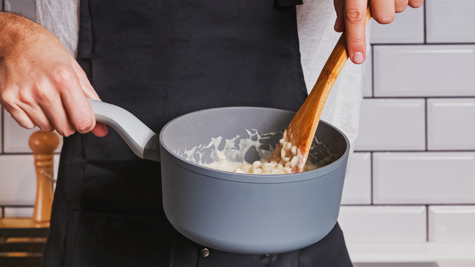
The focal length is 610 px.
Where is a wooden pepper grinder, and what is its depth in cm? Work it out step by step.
Pixel: (44, 172)
Opposite edges: (42, 221), (44, 132)
Apparent span = sqrt((44 - 42)^2 + (221 - 132)^2) = 89 px
Real span ≈ 14.9 cm
Depth = focal length * real span / apparent span = 610 * 14.9 / 89 = 102.1 cm
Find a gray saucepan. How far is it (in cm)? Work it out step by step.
Pixel: (231, 192)
Opposite edges: (96, 117), (337, 216)
Apparent span = sqrt((337 - 96)^2 + (216 - 117)^2) = 261 px
Real span ≈ 23.7 cm
Depth = focal length * real span / apparent span = 610 * 23.7 / 261 = 55.4 cm
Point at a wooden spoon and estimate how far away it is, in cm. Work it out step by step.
Pixel: (311, 111)
Opposite edges: (284, 164), (368, 6)
Apparent span = sqrt((368 - 284)^2 + (164 - 6)^2) = 179 px
Real span ≈ 18.8 cm
Depth = focal length * real span / apparent span = 610 * 18.8 / 179 = 64.1 cm
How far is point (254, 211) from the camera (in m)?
0.539
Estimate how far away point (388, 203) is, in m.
1.155
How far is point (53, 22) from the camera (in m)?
0.786
